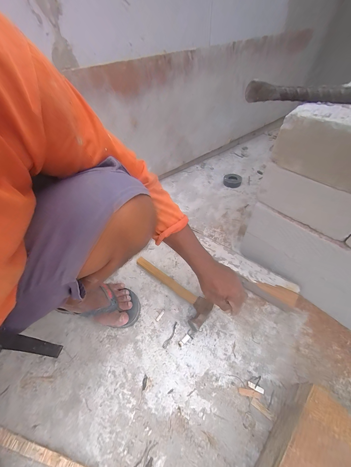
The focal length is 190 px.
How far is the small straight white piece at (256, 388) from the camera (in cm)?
38.6
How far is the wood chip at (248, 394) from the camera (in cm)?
38.1
